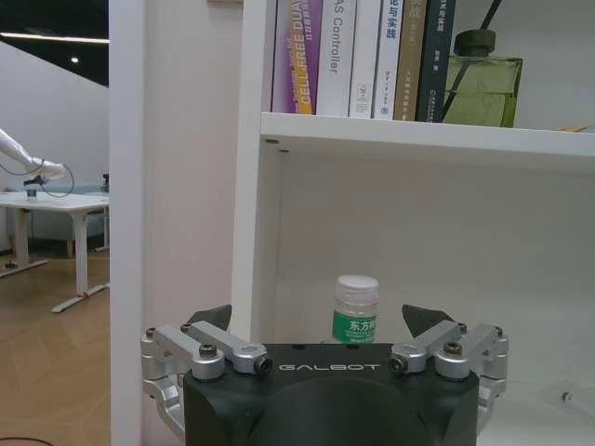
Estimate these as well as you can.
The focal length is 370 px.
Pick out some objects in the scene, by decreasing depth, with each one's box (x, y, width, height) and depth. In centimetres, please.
1. white table: [0, 191, 109, 122], 243.3 cm
2. green glass bottle: [443, 30, 79, 97], 39.1 cm
3. book: [272, 0, 51, 114], 33.7 cm
4. book: [349, 0, 33, 119], 33.6 cm
5. book: [393, 0, 34, 121], 33.4 cm
6. book: [316, 0, 40, 117], 33.4 cm
7. clear plastic bottle: [333, 275, 46, 69], 32.8 cm
8. book: [373, 0, 30, 120], 32.7 cm
9. book: [416, 0, 40, 123], 32.5 cm

